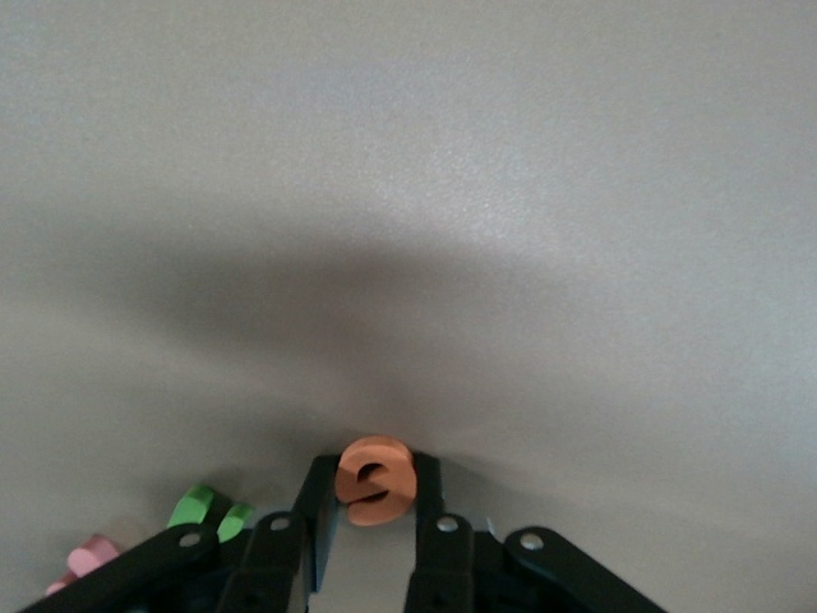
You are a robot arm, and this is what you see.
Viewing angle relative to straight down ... 7 degrees
